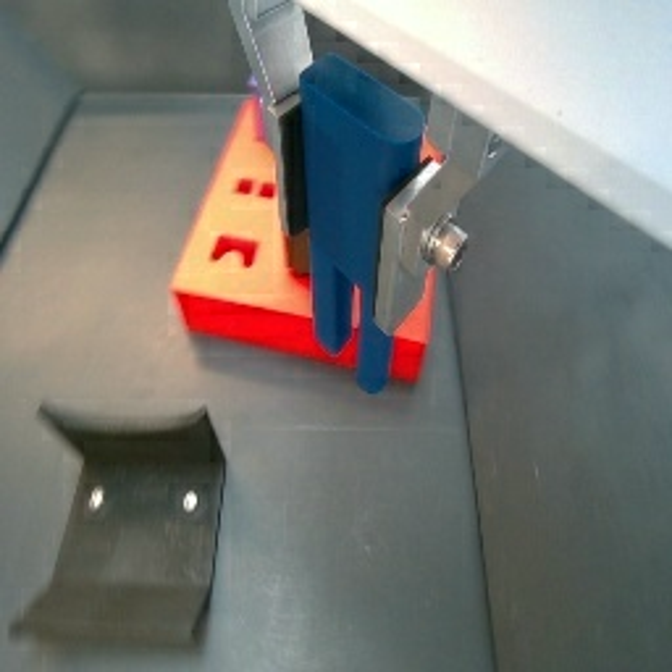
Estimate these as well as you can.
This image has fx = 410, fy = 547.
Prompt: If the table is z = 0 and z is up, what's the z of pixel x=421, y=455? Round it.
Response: 0 inches

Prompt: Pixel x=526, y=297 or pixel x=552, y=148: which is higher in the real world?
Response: pixel x=552, y=148

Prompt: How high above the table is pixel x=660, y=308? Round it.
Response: 5 inches

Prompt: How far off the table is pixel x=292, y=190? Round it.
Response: 9 inches

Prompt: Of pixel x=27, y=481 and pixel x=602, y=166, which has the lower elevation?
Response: pixel x=27, y=481

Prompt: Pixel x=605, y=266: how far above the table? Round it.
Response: 4 inches

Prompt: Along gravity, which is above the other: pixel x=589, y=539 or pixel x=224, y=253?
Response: pixel x=589, y=539

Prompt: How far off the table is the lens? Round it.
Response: 13 inches

